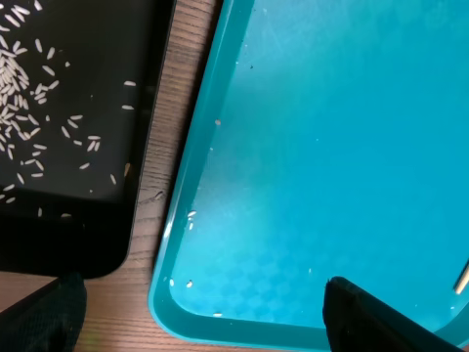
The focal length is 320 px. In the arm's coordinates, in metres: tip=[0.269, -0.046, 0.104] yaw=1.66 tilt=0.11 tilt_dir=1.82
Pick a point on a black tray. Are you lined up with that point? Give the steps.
Black tray: at (106, 34)
Spot straight below the gripper: (186, 161)
Offset right in the image ≈ -0.039 m
Offset up in the image ≈ 0.068 m
Image right, in the arm's axes = (cos(yaw), sin(yaw)) = (cos(1.66), sin(1.66)) = (-0.089, 0.996)
Image up, in the arm's axes = (-sin(yaw), cos(yaw)) = (-0.996, -0.089)
Move = offset right · image right + offset up · image up = -0.039 · (-0.089, 0.996) + 0.068 · (-0.996, -0.089) = (-0.064, -0.045) m
New position = tip + move = (0.269, -0.046) + (-0.064, -0.045) = (0.205, -0.091) m
Length of the move = √((-0.064)² + (-0.045)²) = 0.078 m
Lined up (within 0.02 m)? 0.078 ≥ 0.02, so no
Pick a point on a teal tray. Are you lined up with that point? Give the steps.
Teal tray: at (349, 167)
Spot straight below the gripper: (186, 161)
Offset right in the image ≈ 0.108 m
Offset up in the image ≈ -0.012 m
Image right, in the arm's axes = (cos(yaw), sin(yaw)) = (cos(1.66), sin(1.66)) = (-0.089, 0.996)
Image up, in the arm's axes = (-sin(yaw), cos(yaw)) = (-0.996, -0.089)
Move = offset right · image right + offset up · image up = 0.108 · (-0.089, 0.996) + (-0.012) · (-0.996, -0.089) = (0.002, 0.109) m
New position = tip + move = (0.269, -0.046) + (0.002, 0.109) = (0.271, 0.063) m
Length of the move = √(0.002² + 0.109²) = 0.109 m
Lined up (within 0.02 m)? 0.109 ≥ 0.02, so no
